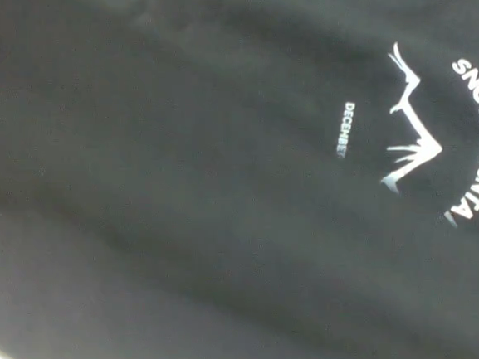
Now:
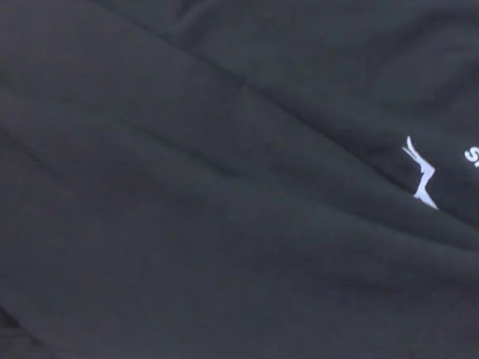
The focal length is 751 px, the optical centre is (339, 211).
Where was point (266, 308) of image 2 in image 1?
[238, 212]
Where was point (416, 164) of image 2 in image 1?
[401, 73]
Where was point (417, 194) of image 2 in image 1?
[399, 105]
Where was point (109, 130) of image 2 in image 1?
[77, 15]
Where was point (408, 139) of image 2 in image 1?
[394, 46]
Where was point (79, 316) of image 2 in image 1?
[41, 208]
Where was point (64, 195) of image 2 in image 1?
[27, 80]
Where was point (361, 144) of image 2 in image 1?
[345, 48]
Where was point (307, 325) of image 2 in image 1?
[279, 231]
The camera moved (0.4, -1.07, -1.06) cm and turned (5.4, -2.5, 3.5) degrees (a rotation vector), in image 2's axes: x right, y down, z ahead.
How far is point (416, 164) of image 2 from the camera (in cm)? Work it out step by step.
Match in image 1: (401, 73)
Lens distortion: small
Corrected for the turn = (401, 73) rotated by (-5.4, 2.5, -3.5) degrees = (427, 140)
Shift in y = 140 − 164 = -24 px
Pixels from centre = 140 − 211 = -71 px
Depth = (focal length × move down − pixels from centre × move ahead) ÷ shift = (751 × (-1.07) − (-71) × (-1.06)) ÷ (-24) = (-803.57 − 75.26) ÷ (-24) = -878.83 ÷ (-24) = 36.6 cm
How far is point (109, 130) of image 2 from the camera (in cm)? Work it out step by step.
Match in image 1: (77, 15)
Lens distortion: small
Corrected for the turn = (77, 15) rotated by (-5.4, 2.5, -3.5) degrees = (109, 106)
Shift in y = 106 − 130 = -24 px
Pixels from centre = 106 − 211 = -105 px
Depth = (focal length × move down − pixels from centre × move ahead) ÷ shift = (751 × (-1.07) − (-105) × (-1.06)) ÷ (-24) = (-803.57 − 111.3) ÷ (-24) = -914.87 ÷ (-24) = 38.1 cm
